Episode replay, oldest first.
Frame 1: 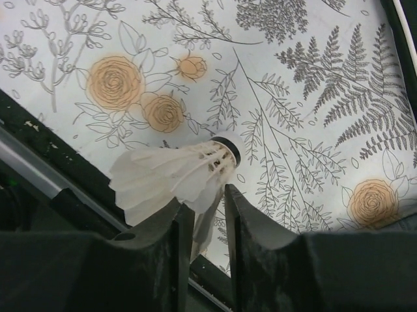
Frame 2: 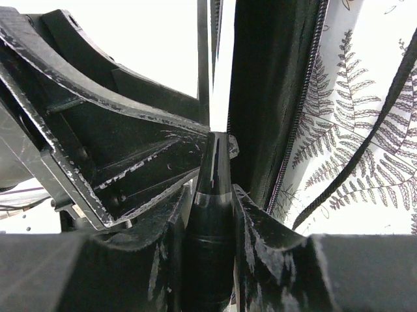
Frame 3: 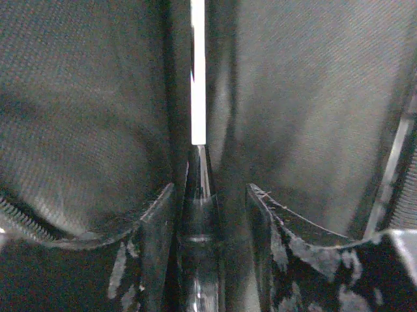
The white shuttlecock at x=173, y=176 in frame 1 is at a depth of 141 mm.
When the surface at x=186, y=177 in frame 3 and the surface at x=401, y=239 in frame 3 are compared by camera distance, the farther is the surface at x=186, y=177 in frame 3.
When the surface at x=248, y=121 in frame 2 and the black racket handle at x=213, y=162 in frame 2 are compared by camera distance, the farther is the surface at x=248, y=121 in frame 2.
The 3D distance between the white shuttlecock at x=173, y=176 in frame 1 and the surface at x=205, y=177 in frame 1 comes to 18 mm.
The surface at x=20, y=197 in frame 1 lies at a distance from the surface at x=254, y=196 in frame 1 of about 163 mm.
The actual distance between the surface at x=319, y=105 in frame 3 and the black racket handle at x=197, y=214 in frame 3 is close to 84 mm.
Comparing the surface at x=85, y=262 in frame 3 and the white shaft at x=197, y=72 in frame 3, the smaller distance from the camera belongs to the surface at x=85, y=262 in frame 3.
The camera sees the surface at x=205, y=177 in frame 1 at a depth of 144 mm.
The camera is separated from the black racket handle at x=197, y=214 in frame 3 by 124 mm.
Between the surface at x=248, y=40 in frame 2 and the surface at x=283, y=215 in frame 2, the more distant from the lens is the surface at x=283, y=215 in frame 2.
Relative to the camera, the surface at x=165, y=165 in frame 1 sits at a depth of 144 mm.
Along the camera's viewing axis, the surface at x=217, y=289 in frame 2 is 107 mm out.
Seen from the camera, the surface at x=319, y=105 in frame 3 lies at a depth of 132 mm.
